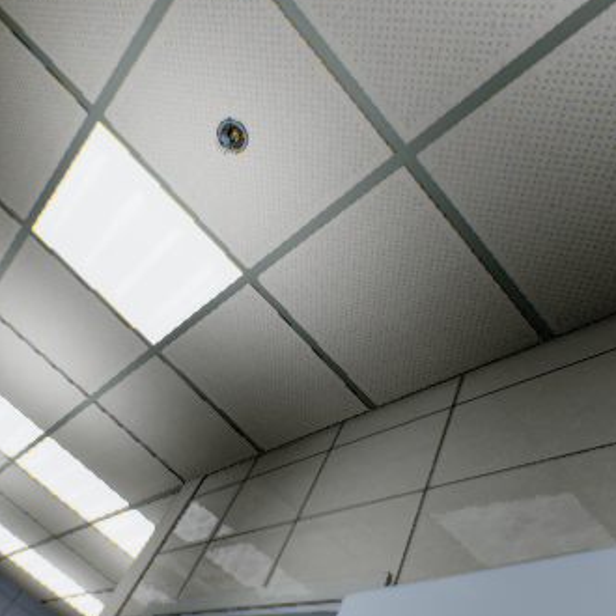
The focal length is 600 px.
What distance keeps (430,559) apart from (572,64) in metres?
1.65

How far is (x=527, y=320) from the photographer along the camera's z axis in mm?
2583

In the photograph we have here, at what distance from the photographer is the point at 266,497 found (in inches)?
131

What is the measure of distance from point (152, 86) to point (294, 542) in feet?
6.93

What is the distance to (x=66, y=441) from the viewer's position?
4.85 m

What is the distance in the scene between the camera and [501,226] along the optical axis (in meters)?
2.39

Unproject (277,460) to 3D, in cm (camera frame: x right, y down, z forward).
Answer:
(-20, 97, 364)

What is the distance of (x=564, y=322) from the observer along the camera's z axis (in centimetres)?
251

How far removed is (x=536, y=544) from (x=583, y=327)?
1056mm

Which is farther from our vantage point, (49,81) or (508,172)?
(49,81)

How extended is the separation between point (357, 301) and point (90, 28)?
1.59 m

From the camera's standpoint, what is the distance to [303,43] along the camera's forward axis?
2.28m

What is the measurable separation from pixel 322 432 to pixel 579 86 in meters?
2.17

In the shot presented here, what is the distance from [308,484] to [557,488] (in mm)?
1472

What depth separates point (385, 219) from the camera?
255 centimetres

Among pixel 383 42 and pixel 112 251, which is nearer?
pixel 383 42

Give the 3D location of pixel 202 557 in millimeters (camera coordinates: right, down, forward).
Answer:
(-618, 1464, 3288)

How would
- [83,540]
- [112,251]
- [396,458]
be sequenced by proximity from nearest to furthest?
[396,458], [112,251], [83,540]

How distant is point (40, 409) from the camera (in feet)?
15.4

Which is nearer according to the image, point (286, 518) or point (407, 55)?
point (407, 55)

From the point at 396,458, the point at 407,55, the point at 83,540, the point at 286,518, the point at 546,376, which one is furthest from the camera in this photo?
the point at 83,540

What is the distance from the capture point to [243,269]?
3.01 m

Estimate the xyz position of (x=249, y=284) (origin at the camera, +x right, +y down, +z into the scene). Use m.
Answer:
(-0.30, -0.10, 3.04)
